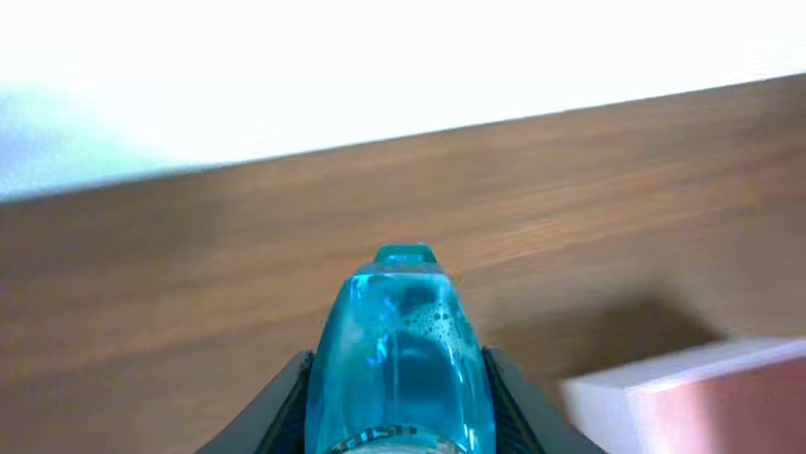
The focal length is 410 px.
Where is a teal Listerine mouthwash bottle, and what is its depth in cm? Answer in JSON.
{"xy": [398, 386], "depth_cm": 7.2}
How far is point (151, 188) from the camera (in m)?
0.356
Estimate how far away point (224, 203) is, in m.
0.362
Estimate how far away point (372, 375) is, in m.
0.074
